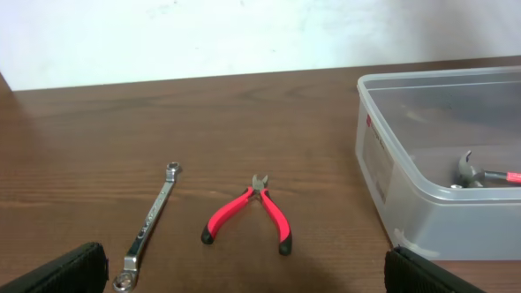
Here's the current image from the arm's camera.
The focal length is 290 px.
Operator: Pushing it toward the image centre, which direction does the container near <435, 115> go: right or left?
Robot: Left
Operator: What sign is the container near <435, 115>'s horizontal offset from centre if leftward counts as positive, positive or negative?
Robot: Negative
